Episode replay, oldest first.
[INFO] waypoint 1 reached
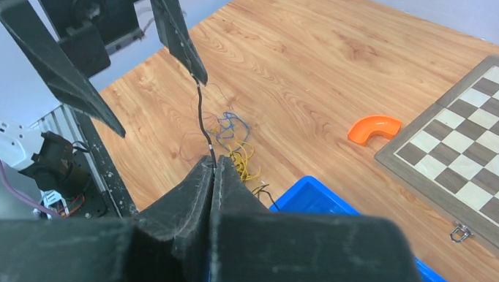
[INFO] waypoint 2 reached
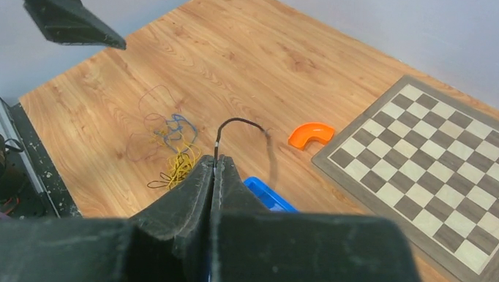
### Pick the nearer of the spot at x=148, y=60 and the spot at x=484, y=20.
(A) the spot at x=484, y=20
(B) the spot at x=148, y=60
A

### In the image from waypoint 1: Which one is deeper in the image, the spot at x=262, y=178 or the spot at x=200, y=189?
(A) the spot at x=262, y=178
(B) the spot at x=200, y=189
A

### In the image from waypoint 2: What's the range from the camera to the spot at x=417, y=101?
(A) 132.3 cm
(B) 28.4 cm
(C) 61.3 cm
C

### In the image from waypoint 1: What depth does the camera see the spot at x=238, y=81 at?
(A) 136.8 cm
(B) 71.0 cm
B

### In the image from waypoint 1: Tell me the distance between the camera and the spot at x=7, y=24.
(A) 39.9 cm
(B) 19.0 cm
B

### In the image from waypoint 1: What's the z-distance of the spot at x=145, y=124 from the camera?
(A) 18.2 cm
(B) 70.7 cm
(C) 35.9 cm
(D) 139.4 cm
B

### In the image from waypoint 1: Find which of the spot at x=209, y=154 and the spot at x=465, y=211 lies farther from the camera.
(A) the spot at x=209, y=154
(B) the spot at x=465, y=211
A

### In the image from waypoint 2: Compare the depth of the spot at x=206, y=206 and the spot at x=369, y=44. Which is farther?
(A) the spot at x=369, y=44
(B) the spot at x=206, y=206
A

